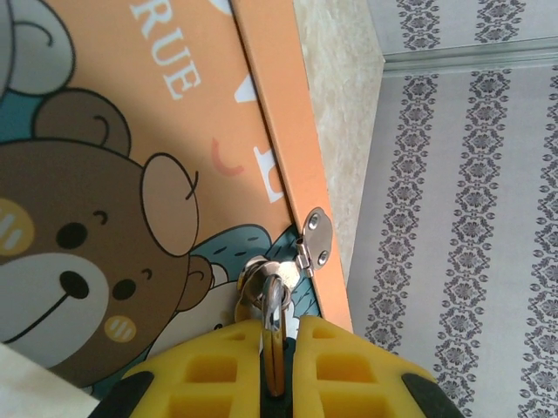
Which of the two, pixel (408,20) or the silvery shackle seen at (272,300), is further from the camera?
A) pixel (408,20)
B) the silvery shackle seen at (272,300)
A
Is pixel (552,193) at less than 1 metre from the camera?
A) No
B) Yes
B
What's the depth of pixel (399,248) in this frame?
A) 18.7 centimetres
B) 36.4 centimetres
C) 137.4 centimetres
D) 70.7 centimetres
D
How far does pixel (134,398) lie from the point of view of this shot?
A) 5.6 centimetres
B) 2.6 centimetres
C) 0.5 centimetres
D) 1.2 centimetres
A
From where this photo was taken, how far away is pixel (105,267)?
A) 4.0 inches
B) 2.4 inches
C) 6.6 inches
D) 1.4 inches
B
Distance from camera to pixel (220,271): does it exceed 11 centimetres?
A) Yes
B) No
B
